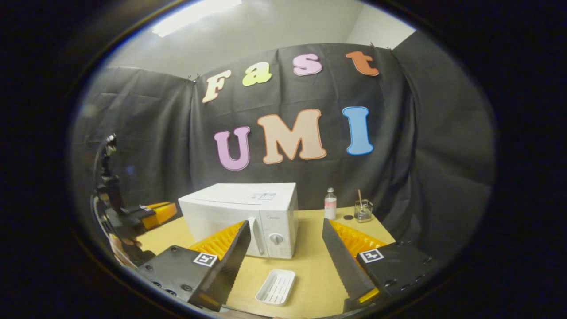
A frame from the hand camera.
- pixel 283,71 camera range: 755 mm
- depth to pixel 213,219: 386 mm
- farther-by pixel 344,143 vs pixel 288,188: 177 mm
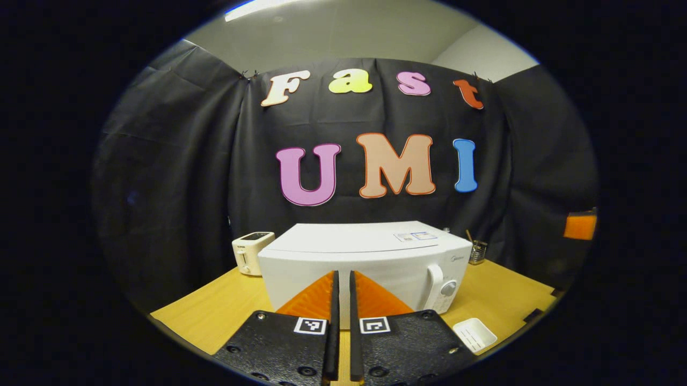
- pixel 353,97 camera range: 710 mm
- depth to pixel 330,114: 708 mm
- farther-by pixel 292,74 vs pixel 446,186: 119 mm
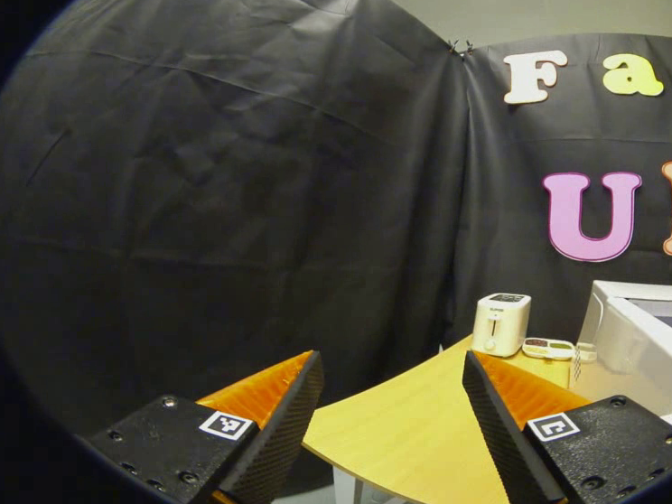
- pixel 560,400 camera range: 69 mm
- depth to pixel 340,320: 599 mm
